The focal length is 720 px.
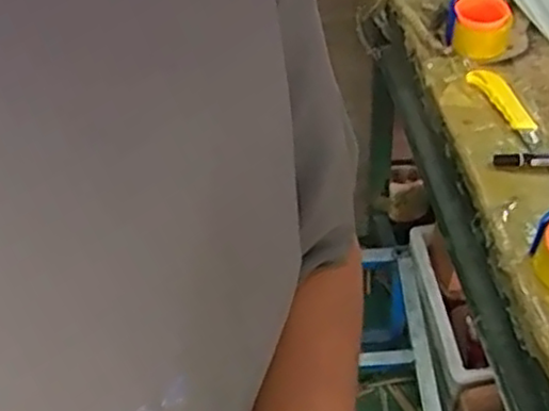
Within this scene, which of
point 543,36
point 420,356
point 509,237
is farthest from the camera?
point 420,356

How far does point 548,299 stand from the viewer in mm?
774

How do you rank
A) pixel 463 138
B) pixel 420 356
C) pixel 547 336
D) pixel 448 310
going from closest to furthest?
1. pixel 547 336
2. pixel 463 138
3. pixel 420 356
4. pixel 448 310

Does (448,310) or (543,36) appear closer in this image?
(543,36)

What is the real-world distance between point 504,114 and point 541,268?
0.26 meters

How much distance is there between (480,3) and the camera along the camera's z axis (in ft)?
3.56

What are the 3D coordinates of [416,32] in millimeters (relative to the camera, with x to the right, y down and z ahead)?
(220, -268, 1100)

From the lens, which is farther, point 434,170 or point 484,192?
point 434,170

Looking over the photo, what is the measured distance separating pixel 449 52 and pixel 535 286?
1.370ft

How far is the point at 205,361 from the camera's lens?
0.26 m

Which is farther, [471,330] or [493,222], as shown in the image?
[471,330]

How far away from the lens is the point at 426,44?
1080 millimetres

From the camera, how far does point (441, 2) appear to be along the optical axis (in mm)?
1143

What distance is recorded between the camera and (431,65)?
103.4 centimetres

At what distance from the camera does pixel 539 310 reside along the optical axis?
0.76 meters

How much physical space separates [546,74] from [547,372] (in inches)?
18.54

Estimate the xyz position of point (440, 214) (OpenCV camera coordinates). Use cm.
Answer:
(25.3, 1.4, 107.8)

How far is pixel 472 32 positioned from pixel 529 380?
0.51 m

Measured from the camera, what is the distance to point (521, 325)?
0.79m

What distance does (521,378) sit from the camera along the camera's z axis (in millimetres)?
852

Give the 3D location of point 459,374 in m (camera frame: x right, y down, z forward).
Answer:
(0.357, 0.325, 1.366)

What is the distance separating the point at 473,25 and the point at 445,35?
0.05m

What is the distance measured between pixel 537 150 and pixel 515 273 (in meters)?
0.21
